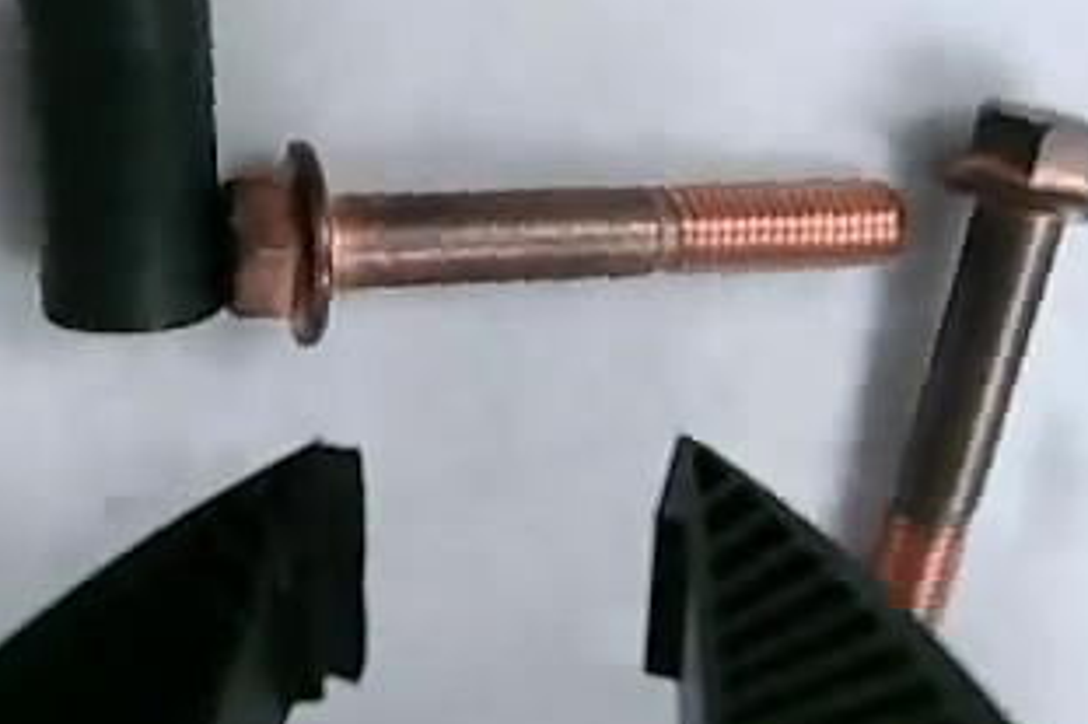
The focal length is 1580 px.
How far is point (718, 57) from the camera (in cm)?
17.3
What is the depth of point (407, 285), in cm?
16.6
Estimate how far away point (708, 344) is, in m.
0.183
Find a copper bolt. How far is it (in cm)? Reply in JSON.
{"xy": [313, 246], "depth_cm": 15.7}
